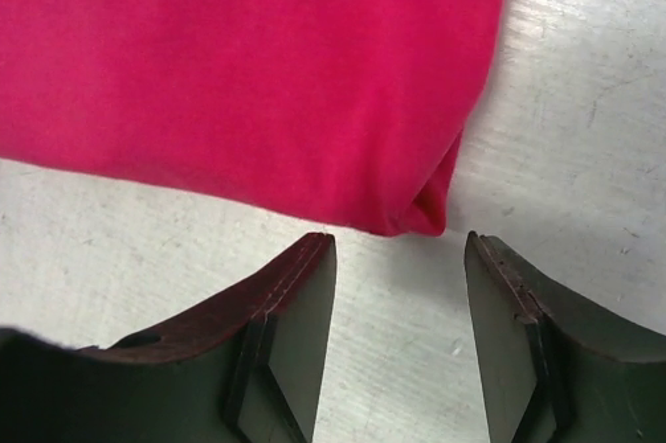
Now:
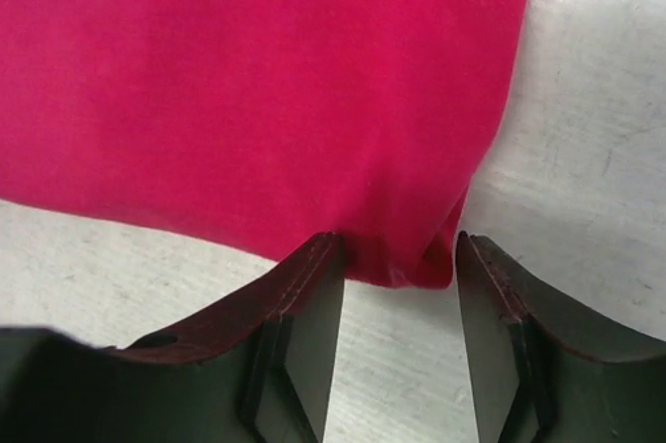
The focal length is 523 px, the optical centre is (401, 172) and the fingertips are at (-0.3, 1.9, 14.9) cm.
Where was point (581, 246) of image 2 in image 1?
[569, 197]
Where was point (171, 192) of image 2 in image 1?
[182, 146]
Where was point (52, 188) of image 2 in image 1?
[73, 148]
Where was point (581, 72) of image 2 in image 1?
[566, 28]
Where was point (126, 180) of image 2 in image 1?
[141, 136]
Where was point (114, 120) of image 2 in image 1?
[129, 80]
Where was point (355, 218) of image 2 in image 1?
[352, 169]
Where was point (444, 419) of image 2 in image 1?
[441, 373]
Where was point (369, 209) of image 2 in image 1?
[365, 160]
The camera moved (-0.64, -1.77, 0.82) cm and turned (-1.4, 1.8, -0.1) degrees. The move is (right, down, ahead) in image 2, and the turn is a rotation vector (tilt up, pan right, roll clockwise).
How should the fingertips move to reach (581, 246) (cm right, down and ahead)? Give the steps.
Match in image 1: (569, 197)
Lens distortion: small
Without the rotation = (569, 197) rotated by (1.4, -1.8, 0.1) degrees = (551, 184)
Disparity in y = 184 - 246 = -62 px
Pixels from centre = 184 - 172 = 12 px
Depth = (focal length * move down - pixels from centre * move ahead) / disparity = (523 * (-1.77) - 12 * 0.82) / (-62) = (-925.71 - 9.84) / (-62) = -935.55 / (-62) = 15.1 cm
Right of the camera = (x - centre x) * depth / focal length = (581 - 401) * 15.1 / 523 = 5.2 cm
Down from the camera = (y - centre y) * depth / focal length = (246 - 172) * 15.1 / 523 = 2.1 cm
From the fingertips = (right, down, depth) - fingertips = (5.2, 2.1, 15.1) - (-0.3, 1.9, 14.9) = (5.5, 0.2, 0.2) cm
Between the fingers? no
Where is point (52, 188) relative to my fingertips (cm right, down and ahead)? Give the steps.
Match in image 1: (73, 148)
Lens distortion: small
Without the rotation = (73, 148) rotated by (1.4, -1.8, 0.1) degrees = (49, 134)
Disparity in y = 134 - 188 = -54 px
Pixels from centre = 134 - 172 = -38 px
Depth = (focal length * move down - pixels from centre * move ahead) / disparity = (523 * (-1.77) - (-38) * 0.82) / (-54) = (-925.71 - (-31.16)) / (-54) = -894.55 / (-54) = 16.6 cm
Right of the camera = (x - centre x) * depth / focal length = (52 - 401) * 16.6 / 523 = -11.1 cm
Down from the camera = (y - centre y) * depth / focal length = (188 - 172) * 16.6 / 523 = 0.5 cm
From the fingertips = (right, down, depth) - fingertips = (-11.1, 0.5, 16.6) - (-0.3, 1.9, 14.9) = (-10.8, -1.4, 1.7) cm
Between the fingers? no
